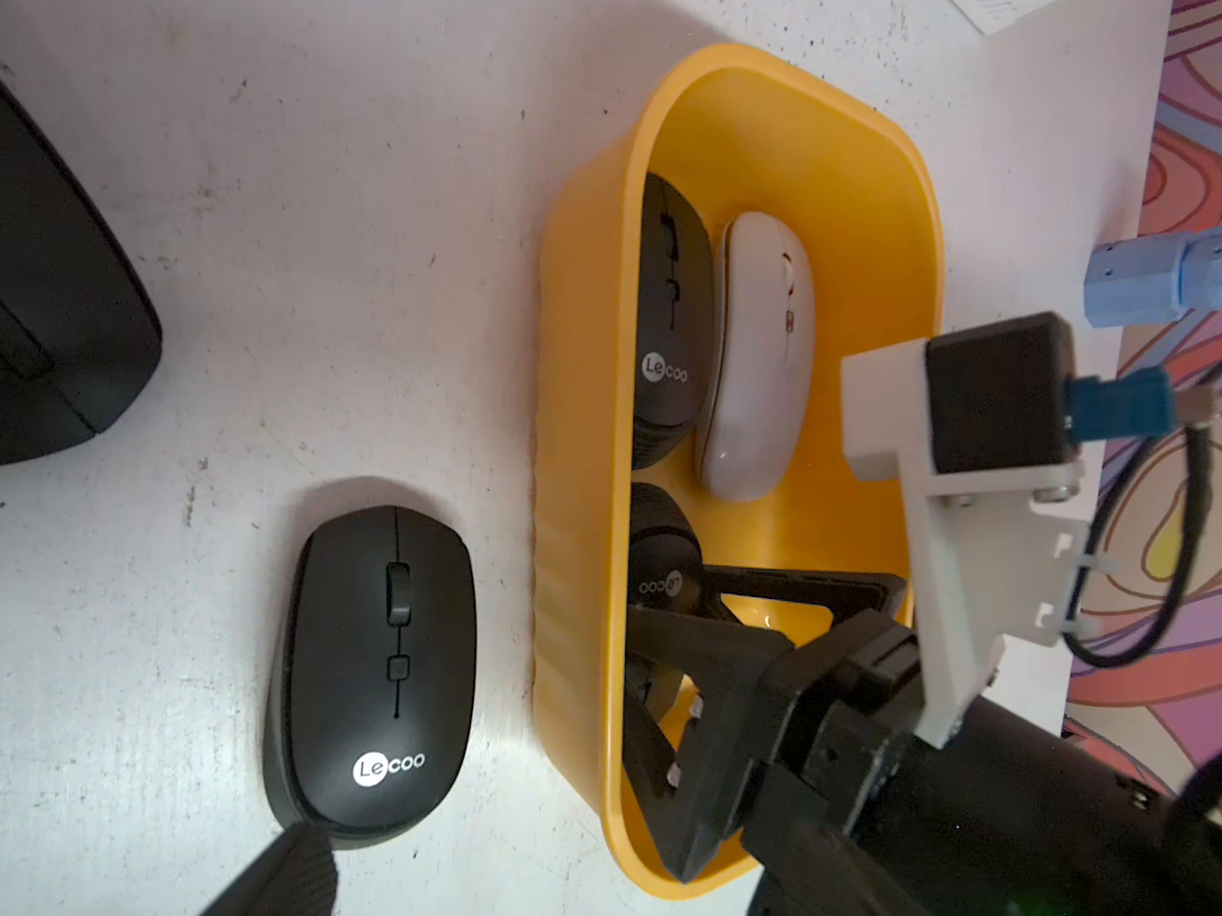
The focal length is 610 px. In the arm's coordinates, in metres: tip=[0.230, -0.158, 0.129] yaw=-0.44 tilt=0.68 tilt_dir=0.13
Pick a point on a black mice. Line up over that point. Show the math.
Black mice: pixel (374, 674)
Going straight down, the gripper lands at: (370, 675)
Offset right in the picture ≈ 0.001 m
Offset up in the picture ≈ 0.000 m
Picture right, in the arm's axes = (cos(yaw), sin(yaw)) = (cos(-0.44), sin(-0.44)) = (0.905, -0.426)
Picture up, in the arm's axes = (-sin(yaw), cos(yaw)) = (0.426, 0.905)
Move = offset right × picture right + offset up × picture up = 0.001 × (0.905, -0.426) + 0.000 × (0.426, 0.905) = (0.001, 0.000) m
New position = tip + move = (0.230, -0.158) + (0.001, 0.000) = (0.231, -0.158) m
Distance to move = √(0.001² + 0.000²) = 0.001 m
Lined up to begin with (within 0.02 m)? 0.001 < 0.02, so yes
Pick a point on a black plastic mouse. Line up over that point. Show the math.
Black plastic mouse: pixel (677, 283)
Going straight down, the gripper lands at: (370, 675)
Offset right in the picture ≈ 0.108 m
Offset up in the picture ≈ 0.111 m
Picture right, in the arm's axes = (cos(yaw), sin(yaw)) = (cos(-0.44), sin(-0.44)) = (0.905, -0.426)
Picture up, in the arm's axes = (-sin(yaw), cos(yaw)) = (0.426, 0.905)
Move = offset right × picture right + offset up × picture up = 0.108 × (0.905, -0.426) + 0.111 × (0.426, 0.905) = (0.145, 0.054) m
New position = tip + move = (0.230, -0.158) + (0.145, 0.054) = (0.375, -0.104) m
Distance to move = √(0.145² + 0.054²) = 0.155 m
Lined up to begin with (within 0.02 m)? 0.155 ≥ 0.02, so no
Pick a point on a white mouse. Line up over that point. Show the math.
White mouse: pixel (750, 423)
Going straight down, the gripper lands at: (370, 675)
Offset right in the picture ≈ 0.157 m
Offset up in the picture ≈ 0.066 m
Picture right, in the arm's axes = (cos(yaw), sin(yaw)) = (cos(-0.44), sin(-0.44)) = (0.905, -0.426)
Picture up, in the arm's axes = (-sin(yaw), cos(yaw)) = (0.426, 0.905)
Move = offset right × picture right + offset up × picture up = 0.157 × (0.905, -0.426) + 0.066 × (0.426, 0.905) = (0.170, -0.007) m
New position = tip + move = (0.230, -0.158) + (0.170, -0.007) = (0.400, -0.165) m
Distance to move = √(0.170² + (-0.007)²) = 0.170 m
Lined up to begin with (within 0.02 m)? 0.170 ≥ 0.02, so no
